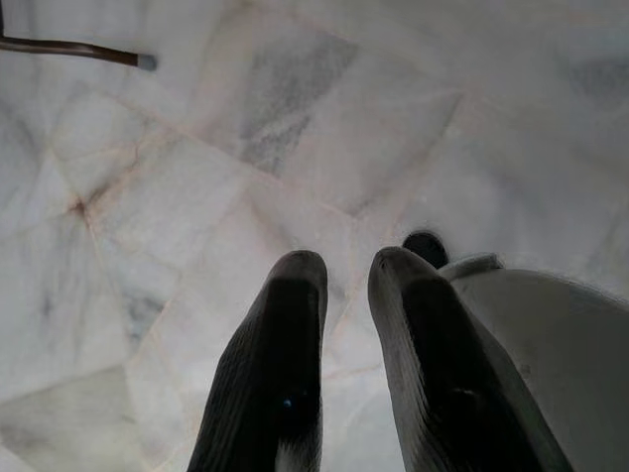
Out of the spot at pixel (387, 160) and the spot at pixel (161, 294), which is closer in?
the spot at pixel (387, 160)
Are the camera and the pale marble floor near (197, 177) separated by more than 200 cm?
no
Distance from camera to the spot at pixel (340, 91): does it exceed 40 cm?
yes
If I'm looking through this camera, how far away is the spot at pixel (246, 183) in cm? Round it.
70 cm
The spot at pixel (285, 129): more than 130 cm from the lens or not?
no
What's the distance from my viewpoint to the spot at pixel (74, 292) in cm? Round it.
81 cm
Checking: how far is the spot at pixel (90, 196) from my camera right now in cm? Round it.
80 cm
